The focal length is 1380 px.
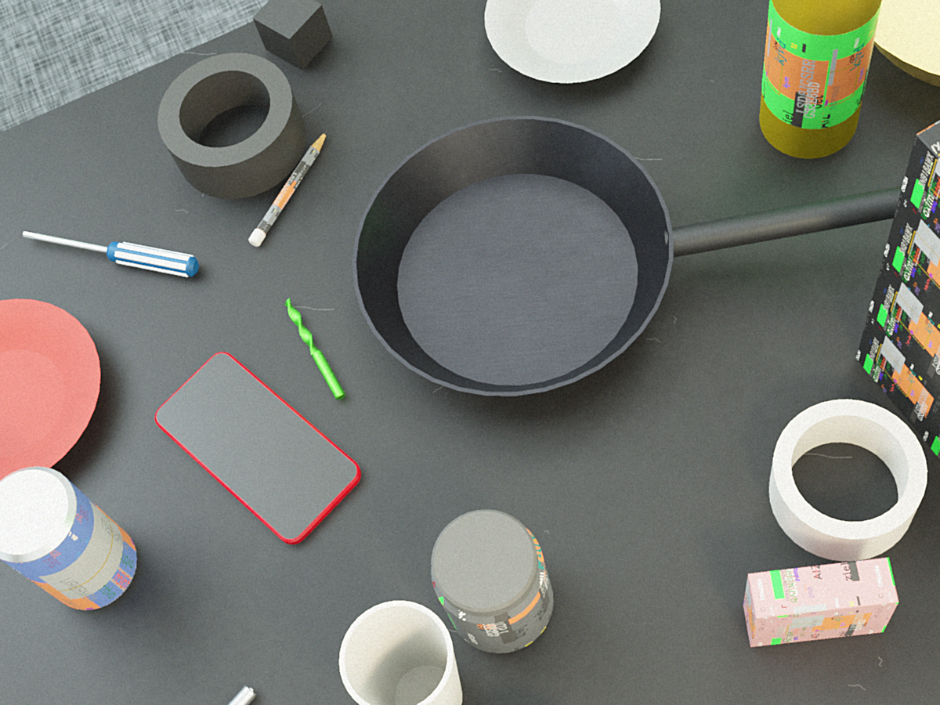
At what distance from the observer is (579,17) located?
1.164m

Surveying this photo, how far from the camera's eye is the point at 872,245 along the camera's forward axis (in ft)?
3.408

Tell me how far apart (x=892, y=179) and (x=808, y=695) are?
40.4cm

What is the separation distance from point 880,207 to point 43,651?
2.203 feet

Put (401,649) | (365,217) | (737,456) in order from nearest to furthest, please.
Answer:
1. (401,649)
2. (737,456)
3. (365,217)

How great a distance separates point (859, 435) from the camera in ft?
3.140

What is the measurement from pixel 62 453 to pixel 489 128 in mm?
409

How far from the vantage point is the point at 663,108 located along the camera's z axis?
1118 mm

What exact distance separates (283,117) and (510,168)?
0.186 meters

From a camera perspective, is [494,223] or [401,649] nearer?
[401,649]

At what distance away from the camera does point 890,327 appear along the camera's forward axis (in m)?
0.916

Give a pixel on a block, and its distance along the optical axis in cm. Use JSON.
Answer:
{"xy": [293, 30], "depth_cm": 115.0}

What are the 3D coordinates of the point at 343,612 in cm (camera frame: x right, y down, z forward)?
(-8.9, 18.2, 96.8)

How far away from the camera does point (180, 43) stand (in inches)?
79.87

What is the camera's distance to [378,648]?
2.902 ft

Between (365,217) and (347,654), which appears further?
(365,217)

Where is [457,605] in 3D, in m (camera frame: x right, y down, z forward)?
(-0.008, 0.157, 0.858)

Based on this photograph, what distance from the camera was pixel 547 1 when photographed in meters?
1.176
